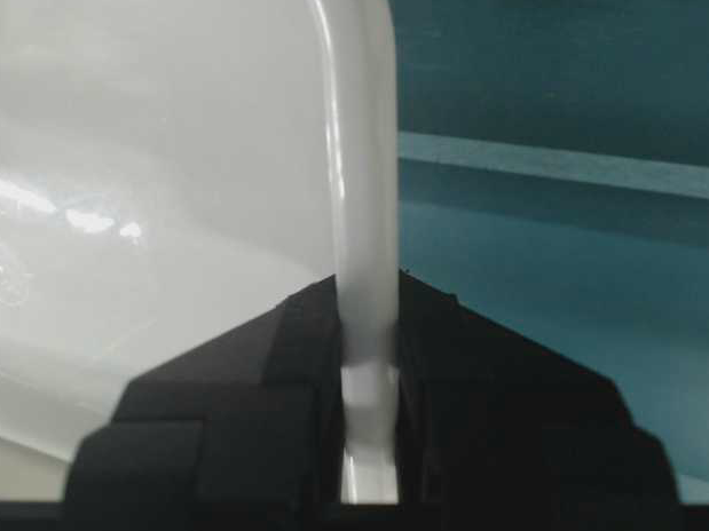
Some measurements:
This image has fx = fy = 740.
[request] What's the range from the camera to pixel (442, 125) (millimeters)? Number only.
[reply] 281
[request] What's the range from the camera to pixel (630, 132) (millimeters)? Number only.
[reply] 252
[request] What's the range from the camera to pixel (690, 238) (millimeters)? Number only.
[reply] 268
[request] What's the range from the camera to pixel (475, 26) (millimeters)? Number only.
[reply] 252
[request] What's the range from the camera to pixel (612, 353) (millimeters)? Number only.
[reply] 312
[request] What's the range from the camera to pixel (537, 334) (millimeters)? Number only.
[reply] 323
